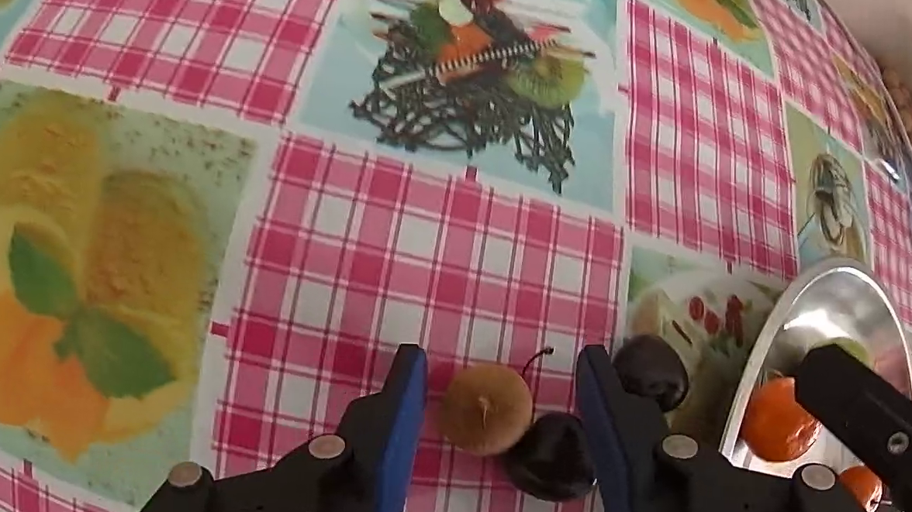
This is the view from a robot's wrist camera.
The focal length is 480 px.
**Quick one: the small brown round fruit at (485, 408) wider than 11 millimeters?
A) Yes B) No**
A

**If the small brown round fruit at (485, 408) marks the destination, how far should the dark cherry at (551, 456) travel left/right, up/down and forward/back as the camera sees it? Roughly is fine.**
18 millimeters left / 17 millimeters up / 6 millimeters back

